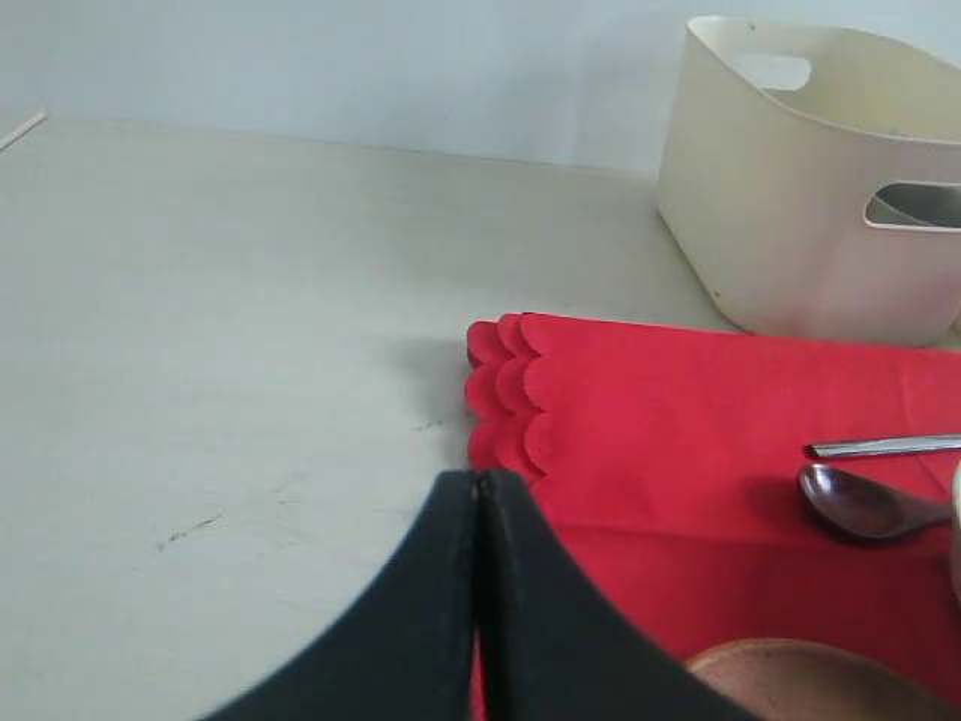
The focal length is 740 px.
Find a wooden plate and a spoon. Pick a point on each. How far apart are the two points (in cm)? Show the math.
Wooden plate: pixel (783, 679), depth: about 27.7 cm
Spoon: pixel (859, 506), depth: about 34.7 cm
Difference in the image plane: about 8.0 cm
Depth difference = 34.7 - 27.7 = 7.0 cm
Total distance = sqrt(difference in the image plane^2 + depth difference^2) = sqrt(8.0^2 + 7.0^2) = 10.6 cm
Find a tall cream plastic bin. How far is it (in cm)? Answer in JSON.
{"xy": [772, 173], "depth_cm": 42.4}
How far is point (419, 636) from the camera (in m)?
0.072
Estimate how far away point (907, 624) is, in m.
0.308
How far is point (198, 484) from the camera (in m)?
0.339
